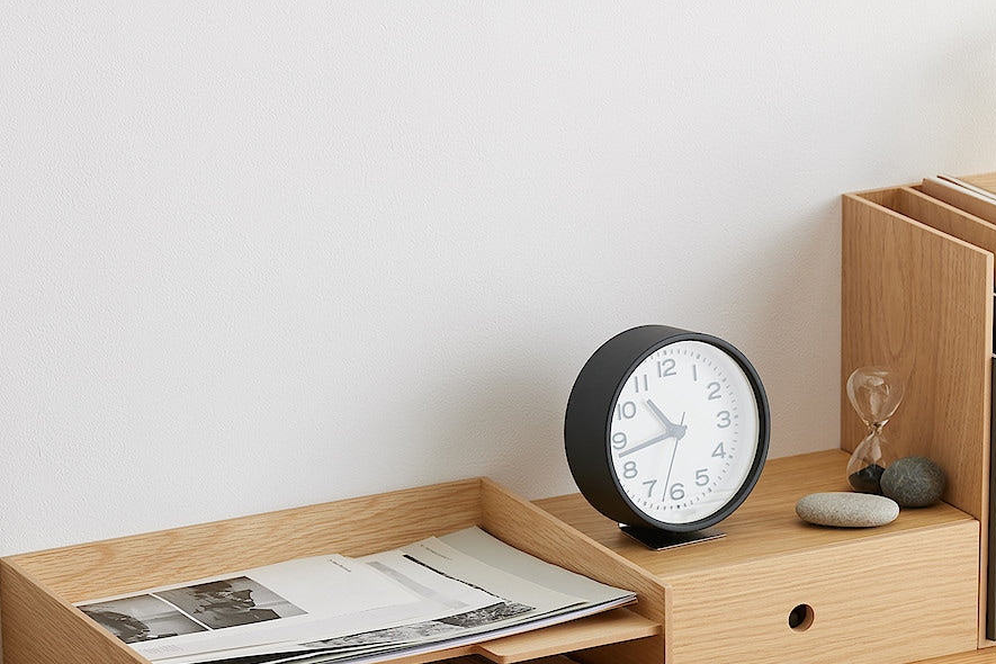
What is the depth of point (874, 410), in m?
2.787
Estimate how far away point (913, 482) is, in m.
2.773
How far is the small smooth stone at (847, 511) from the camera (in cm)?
273.1
